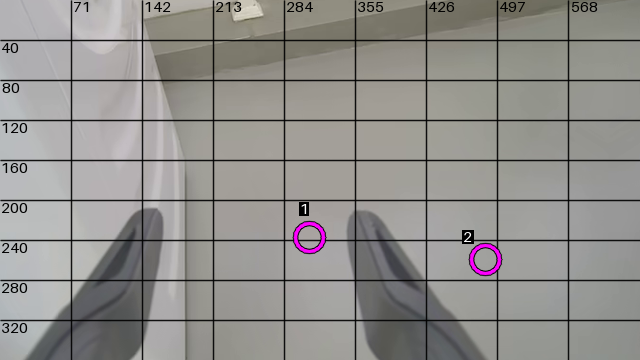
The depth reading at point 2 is 63.4 cm.
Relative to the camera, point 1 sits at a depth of 67.4 cm.
